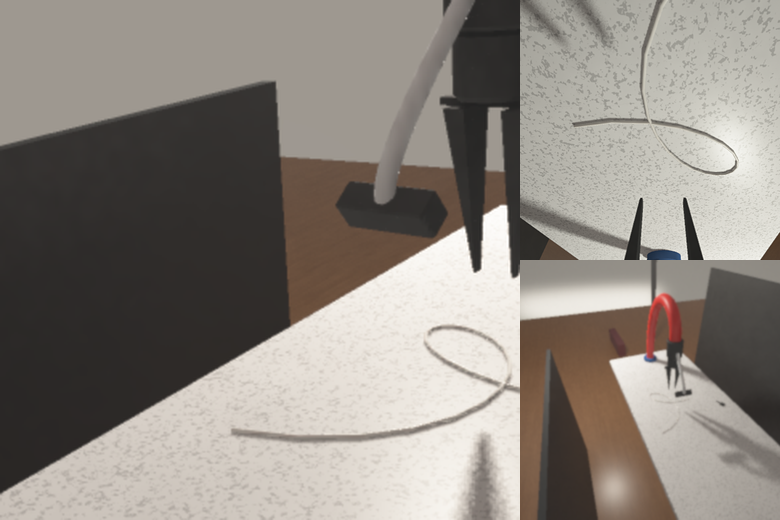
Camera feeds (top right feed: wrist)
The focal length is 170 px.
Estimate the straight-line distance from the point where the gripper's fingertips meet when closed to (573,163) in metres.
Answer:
0.15

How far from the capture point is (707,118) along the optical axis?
0.581ft

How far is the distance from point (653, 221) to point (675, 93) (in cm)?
27.1

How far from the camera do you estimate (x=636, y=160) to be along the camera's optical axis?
0.733 feet

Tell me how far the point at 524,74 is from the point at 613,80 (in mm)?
79

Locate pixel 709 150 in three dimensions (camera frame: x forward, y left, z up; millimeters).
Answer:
(205, -73, -25)

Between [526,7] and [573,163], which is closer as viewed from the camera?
[526,7]

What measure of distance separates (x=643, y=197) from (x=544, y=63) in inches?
8.81

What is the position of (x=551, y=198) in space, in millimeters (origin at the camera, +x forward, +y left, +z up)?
(294, 162, -113)

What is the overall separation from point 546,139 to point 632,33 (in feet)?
0.52

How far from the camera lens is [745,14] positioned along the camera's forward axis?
0.12m

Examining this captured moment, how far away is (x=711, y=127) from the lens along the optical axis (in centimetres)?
18.3

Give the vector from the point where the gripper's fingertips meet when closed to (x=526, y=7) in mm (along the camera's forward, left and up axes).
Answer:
(2, 97, 140)

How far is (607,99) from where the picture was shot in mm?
171

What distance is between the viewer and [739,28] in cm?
12.5

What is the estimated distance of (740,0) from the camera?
115 mm

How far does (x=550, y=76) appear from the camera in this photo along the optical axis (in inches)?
6.30

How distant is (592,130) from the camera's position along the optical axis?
197mm

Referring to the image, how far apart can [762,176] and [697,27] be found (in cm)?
21.4

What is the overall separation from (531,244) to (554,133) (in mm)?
585

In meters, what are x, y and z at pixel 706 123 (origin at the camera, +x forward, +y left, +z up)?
(0.181, -0.061, 0.007)
